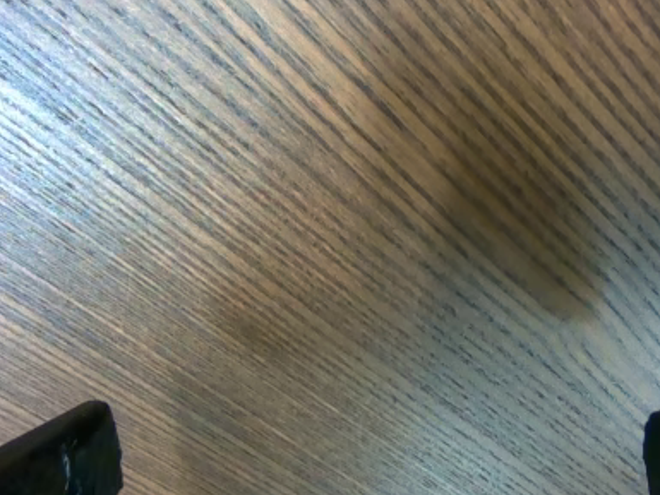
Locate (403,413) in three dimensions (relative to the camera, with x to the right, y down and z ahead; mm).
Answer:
(17, 37, 123)

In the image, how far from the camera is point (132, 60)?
0.096 m

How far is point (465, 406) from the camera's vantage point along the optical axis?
0.120 meters

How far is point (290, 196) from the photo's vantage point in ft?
0.339

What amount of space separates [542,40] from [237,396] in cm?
9.5

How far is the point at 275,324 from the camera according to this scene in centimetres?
11.6

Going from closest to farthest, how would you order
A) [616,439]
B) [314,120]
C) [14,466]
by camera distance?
[14,466] < [314,120] < [616,439]

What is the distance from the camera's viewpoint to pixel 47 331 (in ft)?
0.410

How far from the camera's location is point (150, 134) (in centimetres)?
10.2

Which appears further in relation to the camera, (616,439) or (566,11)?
(616,439)

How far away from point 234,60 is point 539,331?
0.077 metres

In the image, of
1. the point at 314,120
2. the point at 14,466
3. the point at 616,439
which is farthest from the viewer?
the point at 616,439

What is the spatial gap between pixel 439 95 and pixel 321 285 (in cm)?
4.3

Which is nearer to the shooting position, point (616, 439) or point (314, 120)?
point (314, 120)

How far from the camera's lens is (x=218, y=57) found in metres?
0.094

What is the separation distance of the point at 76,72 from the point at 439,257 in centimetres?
7.1

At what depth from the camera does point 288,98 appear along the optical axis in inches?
3.75

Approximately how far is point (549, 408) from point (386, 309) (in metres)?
0.043

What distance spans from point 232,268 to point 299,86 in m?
0.038

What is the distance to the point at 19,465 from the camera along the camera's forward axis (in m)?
0.076

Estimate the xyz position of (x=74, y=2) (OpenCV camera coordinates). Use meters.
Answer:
(-0.041, -0.040, 0.093)

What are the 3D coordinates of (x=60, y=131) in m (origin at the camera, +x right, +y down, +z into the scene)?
(-0.047, -0.021, 0.104)

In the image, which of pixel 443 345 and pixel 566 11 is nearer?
pixel 566 11
